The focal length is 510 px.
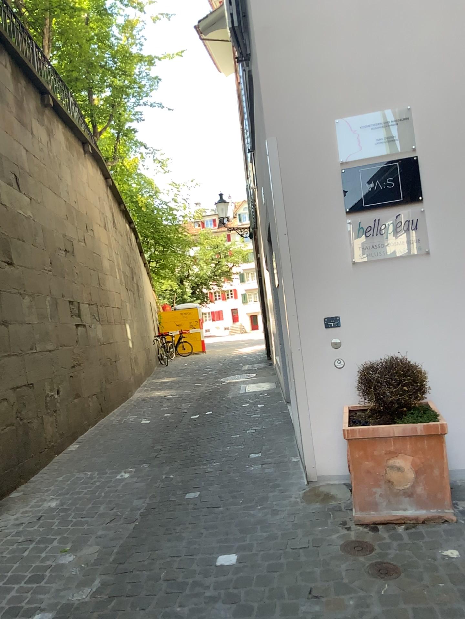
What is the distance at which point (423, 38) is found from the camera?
3461 millimetres

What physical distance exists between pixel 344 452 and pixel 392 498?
62 cm

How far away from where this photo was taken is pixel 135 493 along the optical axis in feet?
12.8

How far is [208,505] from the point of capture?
3.46 meters

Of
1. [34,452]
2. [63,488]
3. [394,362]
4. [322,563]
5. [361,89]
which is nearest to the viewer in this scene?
[322,563]

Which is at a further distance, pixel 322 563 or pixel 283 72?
pixel 283 72

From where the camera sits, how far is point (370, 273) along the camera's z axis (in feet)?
11.6

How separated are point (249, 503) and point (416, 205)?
2.28 metres

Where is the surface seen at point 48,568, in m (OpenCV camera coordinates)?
(-1.04, 1.47, 2.89)

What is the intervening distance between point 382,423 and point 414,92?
7.27 ft

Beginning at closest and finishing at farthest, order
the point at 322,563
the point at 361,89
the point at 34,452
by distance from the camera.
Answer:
1. the point at 322,563
2. the point at 361,89
3. the point at 34,452

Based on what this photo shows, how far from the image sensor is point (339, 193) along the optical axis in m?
3.58

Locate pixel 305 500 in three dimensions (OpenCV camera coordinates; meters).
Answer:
(0.46, 1.25, 3.32)

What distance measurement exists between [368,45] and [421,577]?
10.7 ft

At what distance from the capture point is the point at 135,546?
3006 mm

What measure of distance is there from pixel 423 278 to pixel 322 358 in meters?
0.87

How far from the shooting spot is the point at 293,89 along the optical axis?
3.66m

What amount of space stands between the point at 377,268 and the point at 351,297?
27cm

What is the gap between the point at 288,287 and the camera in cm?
372

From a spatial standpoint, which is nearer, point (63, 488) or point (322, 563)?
point (322, 563)

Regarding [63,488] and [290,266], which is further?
[63,488]

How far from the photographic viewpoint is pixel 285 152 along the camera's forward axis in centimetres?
367

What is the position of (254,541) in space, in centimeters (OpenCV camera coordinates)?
(12, 130, 286)
